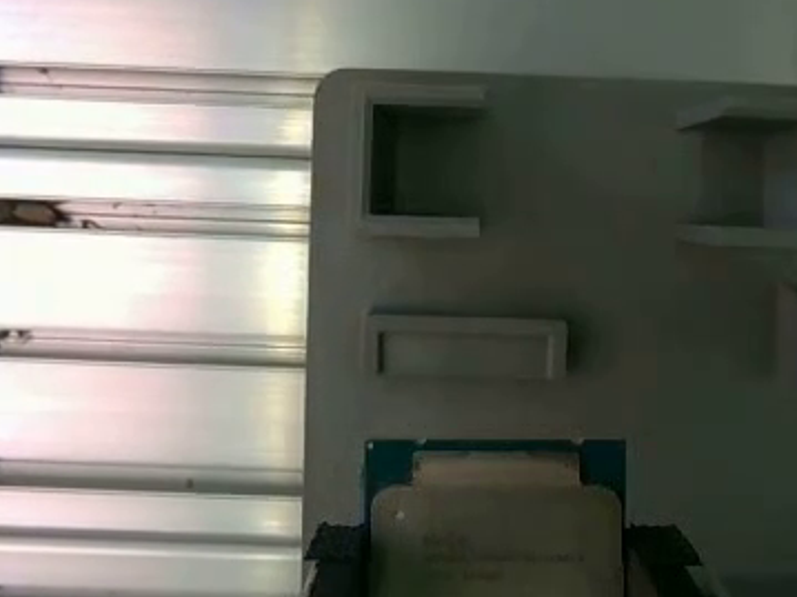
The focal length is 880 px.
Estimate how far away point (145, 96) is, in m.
0.264
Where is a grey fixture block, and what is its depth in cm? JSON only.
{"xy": [767, 149], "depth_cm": 25.7}
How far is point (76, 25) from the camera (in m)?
0.261
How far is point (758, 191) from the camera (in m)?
0.260
